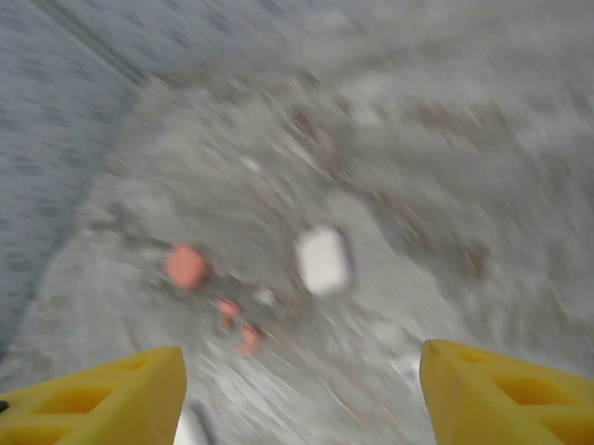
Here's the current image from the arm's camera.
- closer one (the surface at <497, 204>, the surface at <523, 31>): The surface at <497, 204>
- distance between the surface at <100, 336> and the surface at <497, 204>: 50.7 centimeters
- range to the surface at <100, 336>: 49.4 centimeters
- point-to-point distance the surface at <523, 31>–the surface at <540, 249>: 21.8 centimeters
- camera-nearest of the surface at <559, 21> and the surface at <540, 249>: The surface at <540, 249>
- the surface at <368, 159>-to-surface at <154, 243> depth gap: 14.4 centimeters
